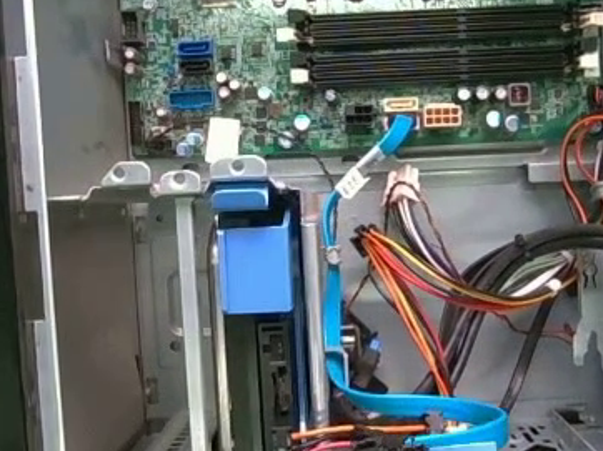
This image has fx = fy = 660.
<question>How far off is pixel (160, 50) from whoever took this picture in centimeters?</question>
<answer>34.3 centimetres</answer>
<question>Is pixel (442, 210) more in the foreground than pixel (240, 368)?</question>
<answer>No</answer>
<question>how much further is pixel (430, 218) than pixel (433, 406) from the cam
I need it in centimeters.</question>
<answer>10.8 centimetres</answer>
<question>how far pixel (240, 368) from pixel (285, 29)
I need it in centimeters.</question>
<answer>18.0 centimetres</answer>
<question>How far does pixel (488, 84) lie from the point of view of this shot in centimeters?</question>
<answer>33.1 centimetres</answer>
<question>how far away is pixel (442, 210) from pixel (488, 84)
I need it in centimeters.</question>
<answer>6.9 centimetres</answer>
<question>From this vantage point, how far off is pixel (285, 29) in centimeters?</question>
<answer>32.0 centimetres</answer>
